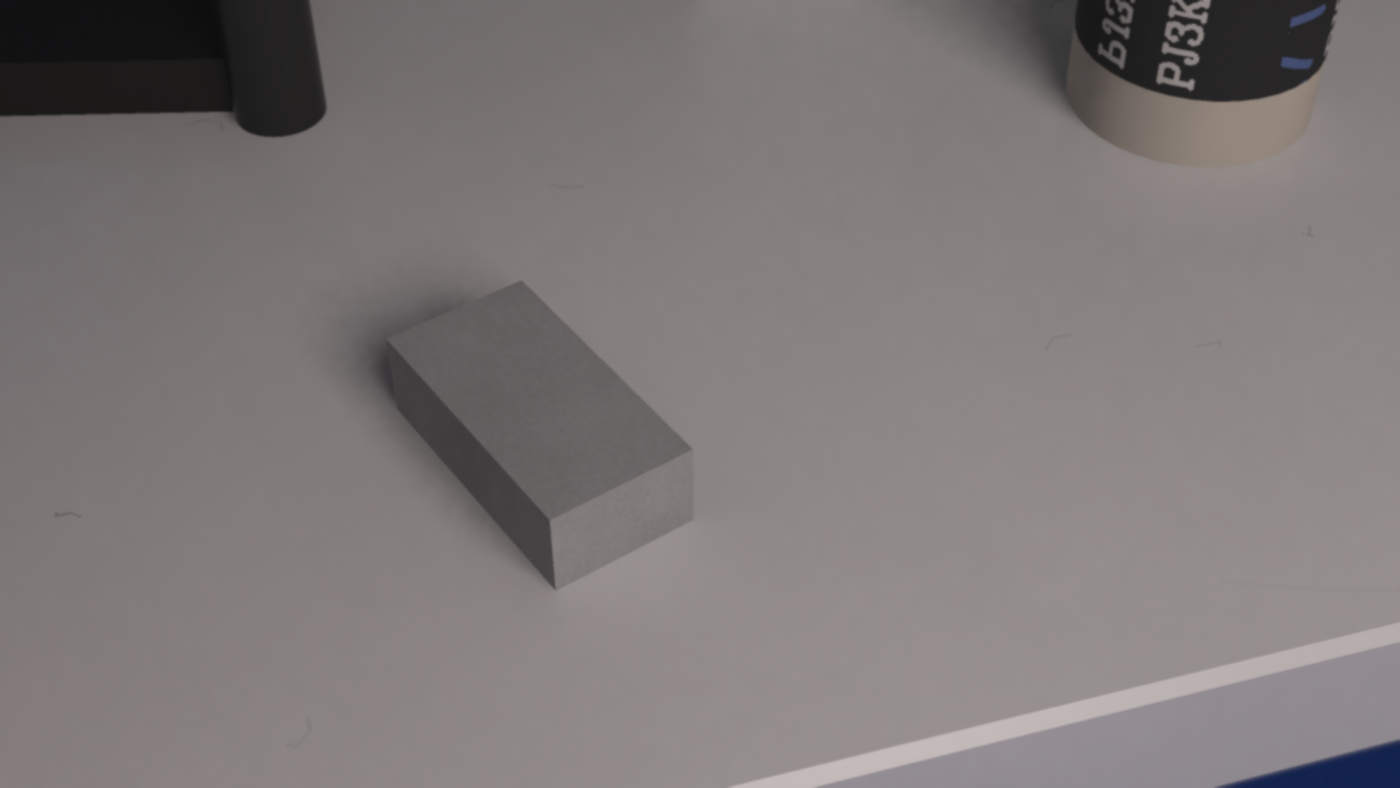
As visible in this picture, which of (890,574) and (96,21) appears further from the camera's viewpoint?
(96,21)

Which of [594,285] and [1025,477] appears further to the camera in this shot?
[594,285]

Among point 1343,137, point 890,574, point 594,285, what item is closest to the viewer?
point 890,574

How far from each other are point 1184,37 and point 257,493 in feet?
0.60

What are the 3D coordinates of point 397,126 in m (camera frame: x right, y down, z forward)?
(-0.059, -0.053, 0.385)

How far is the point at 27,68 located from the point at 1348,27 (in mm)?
268

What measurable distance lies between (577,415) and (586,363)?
0.47 inches

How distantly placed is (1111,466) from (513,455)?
0.10 m

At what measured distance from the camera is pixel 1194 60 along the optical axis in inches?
14.11

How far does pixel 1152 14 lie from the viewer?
1.170ft

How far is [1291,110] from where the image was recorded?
371 millimetres

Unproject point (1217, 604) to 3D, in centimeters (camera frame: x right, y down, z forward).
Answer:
(7.7, 3.1, 29.3)

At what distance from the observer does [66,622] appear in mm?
291

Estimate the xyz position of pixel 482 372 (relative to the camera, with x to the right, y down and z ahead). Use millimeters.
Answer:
(-34, -3, 309)

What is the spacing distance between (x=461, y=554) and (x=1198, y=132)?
0.16 meters

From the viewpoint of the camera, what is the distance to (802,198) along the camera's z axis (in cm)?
36.7

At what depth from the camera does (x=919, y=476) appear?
0.31 m

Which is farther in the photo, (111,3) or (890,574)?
(111,3)

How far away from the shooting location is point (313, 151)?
379 millimetres

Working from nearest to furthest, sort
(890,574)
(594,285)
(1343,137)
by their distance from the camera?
1. (890,574)
2. (594,285)
3. (1343,137)

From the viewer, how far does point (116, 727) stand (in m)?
0.28

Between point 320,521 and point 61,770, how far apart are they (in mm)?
56

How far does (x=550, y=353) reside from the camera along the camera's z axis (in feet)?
1.02
